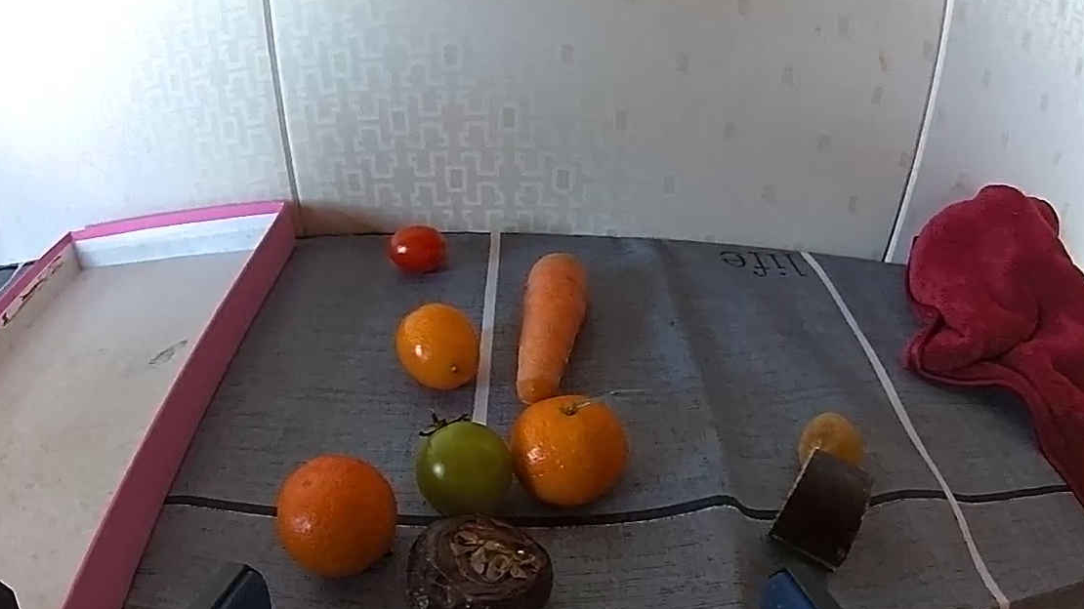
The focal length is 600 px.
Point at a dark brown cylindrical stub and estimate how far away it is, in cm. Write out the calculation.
Location: (480, 578)
Endpoints: (406, 577), (552, 577)
Size in pixels = 552 - 406 = 146 px
True size: about 4.2 cm
Distance = focal length * true size / size in pixels = 600 * 4.2 / 146 = 17.3 cm
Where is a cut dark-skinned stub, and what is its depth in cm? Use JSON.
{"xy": [817, 520], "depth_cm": 17.0}
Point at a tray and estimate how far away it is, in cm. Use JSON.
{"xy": [30, 464], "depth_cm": 21.4}
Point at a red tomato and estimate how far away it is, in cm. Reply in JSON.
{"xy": [416, 247], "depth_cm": 31.1}
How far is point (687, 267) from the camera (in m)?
0.326
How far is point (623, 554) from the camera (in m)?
0.191
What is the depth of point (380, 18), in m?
0.270
